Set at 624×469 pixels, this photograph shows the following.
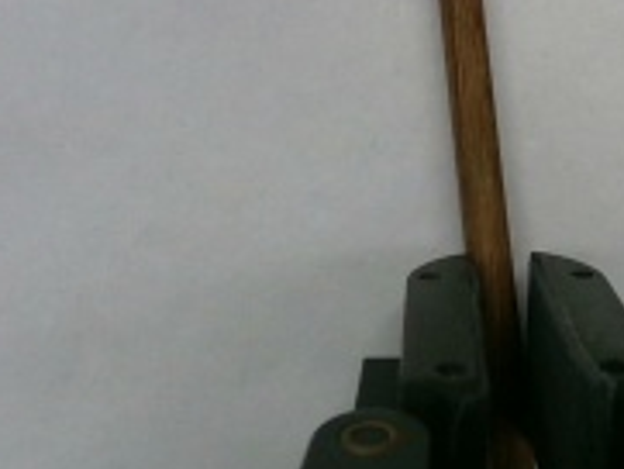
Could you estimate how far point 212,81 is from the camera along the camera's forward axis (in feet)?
0.37

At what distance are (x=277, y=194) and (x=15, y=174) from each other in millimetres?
37

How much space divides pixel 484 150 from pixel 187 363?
53mm

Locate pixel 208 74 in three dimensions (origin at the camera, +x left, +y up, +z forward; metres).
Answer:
(0.014, 0.023, 0.112)

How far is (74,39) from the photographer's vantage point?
114 mm

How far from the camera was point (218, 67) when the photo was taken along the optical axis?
0.11 m

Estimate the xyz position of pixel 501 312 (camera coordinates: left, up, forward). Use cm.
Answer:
(-2.5, -1.0, 9.5)

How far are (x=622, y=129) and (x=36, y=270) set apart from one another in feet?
0.29

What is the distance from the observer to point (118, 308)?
11.3cm

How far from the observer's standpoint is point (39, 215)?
0.375 ft

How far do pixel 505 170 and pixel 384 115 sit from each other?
0.02m

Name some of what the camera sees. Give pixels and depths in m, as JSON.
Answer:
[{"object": "brown wooden chopstick", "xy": [477, 163], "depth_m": 0.107}]

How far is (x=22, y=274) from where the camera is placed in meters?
0.12

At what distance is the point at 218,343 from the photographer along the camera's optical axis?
4.41 inches

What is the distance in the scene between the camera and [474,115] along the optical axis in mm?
107
